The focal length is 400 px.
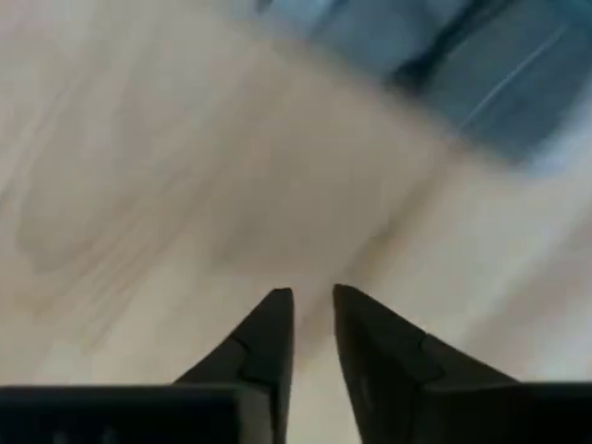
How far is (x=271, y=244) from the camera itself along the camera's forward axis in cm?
12.3

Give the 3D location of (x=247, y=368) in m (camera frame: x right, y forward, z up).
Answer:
(-0.008, 0.062, -0.023)

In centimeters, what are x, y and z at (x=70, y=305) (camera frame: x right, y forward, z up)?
(-7.2, 12.2, -2.6)

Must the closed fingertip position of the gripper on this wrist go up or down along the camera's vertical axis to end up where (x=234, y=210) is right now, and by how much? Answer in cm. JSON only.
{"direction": "up", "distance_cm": 2.4}

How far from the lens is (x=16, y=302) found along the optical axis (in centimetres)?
12.0

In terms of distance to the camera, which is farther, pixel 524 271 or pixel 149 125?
pixel 524 271

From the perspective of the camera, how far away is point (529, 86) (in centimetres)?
11.7

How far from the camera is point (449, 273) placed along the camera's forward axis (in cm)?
13.1

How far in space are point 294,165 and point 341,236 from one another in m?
0.03

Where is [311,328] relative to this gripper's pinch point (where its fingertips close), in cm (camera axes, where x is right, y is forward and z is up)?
(0.1, 2.2, -1.5)

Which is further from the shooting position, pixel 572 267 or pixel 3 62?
pixel 572 267

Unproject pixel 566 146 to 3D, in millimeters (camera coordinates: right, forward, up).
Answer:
(81, 123, 23)

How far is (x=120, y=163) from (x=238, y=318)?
6.0cm

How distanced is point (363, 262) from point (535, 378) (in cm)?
7.9

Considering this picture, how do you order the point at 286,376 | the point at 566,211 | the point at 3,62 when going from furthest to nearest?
the point at 566,211
the point at 3,62
the point at 286,376

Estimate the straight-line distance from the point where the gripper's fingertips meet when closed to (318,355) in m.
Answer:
0.04

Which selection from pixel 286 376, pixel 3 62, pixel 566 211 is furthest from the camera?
pixel 566 211

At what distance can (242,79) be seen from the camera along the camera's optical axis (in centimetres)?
10.9

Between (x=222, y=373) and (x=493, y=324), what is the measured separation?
0.11 meters

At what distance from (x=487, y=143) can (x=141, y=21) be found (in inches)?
4.06

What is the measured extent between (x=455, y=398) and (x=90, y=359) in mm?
120

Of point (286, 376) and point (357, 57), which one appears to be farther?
point (357, 57)

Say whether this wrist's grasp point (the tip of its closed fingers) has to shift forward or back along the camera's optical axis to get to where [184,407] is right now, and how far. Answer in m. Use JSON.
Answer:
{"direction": "back", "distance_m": 0.076}

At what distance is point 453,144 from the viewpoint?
0.12 m

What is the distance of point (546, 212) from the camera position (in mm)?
128

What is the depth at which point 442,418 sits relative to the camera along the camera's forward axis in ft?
0.17

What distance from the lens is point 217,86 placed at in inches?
4.30
